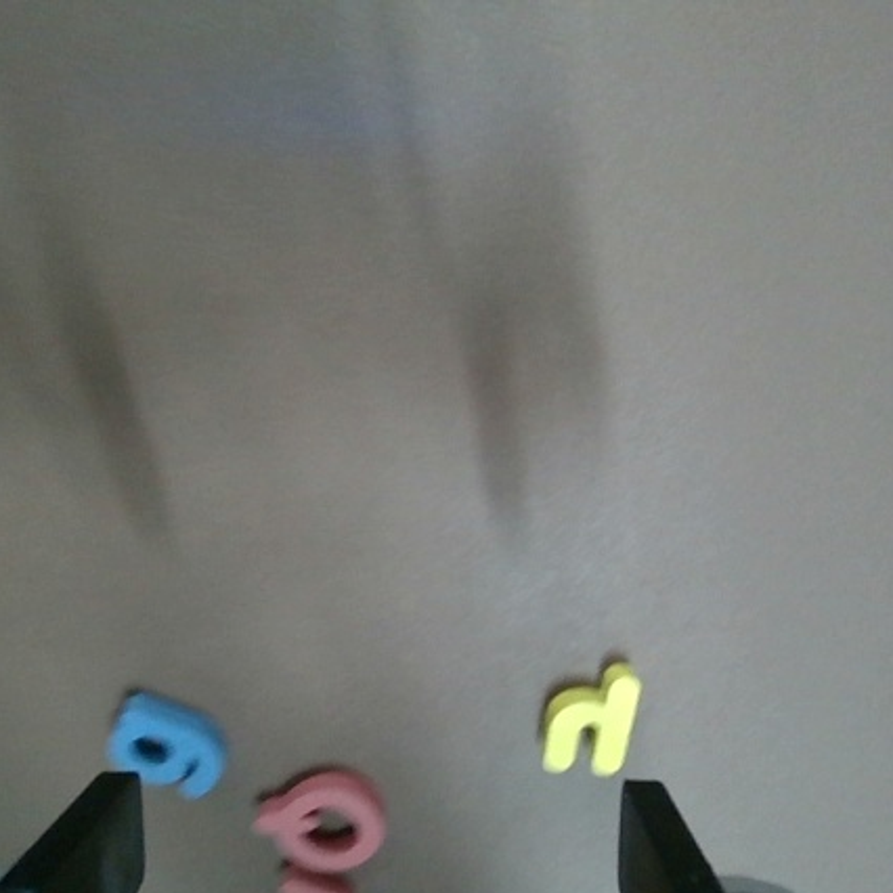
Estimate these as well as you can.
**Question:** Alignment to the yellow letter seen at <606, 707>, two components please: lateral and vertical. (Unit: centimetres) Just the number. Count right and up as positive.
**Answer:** (5.9, 0.1)

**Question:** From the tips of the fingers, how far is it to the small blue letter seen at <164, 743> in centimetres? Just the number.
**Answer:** 10.7

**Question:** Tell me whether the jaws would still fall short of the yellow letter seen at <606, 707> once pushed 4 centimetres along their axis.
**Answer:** yes

